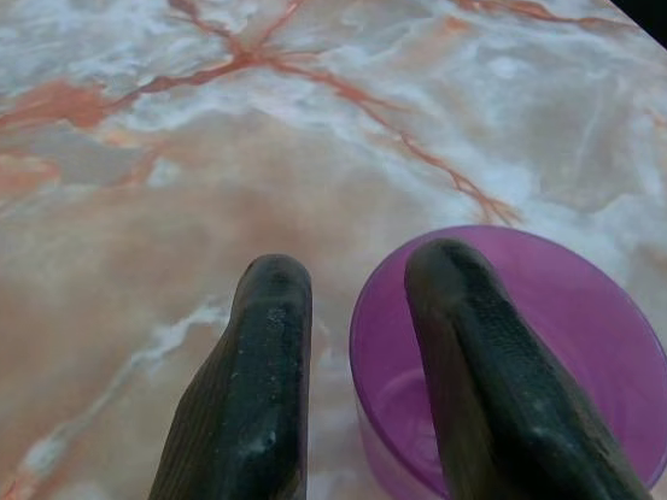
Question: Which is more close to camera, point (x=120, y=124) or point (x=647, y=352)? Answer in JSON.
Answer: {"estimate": "point (x=647, y=352)"}

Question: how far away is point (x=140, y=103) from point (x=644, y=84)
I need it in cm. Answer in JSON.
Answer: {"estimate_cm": 33.0}

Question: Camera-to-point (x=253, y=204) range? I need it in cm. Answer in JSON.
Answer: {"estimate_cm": 25.4}

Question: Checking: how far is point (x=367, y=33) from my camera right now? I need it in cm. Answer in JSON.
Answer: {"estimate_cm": 35.0}

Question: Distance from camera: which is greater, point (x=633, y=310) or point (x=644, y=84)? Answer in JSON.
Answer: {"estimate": "point (x=644, y=84)"}

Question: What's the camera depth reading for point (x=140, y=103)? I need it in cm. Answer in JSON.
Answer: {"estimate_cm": 30.1}

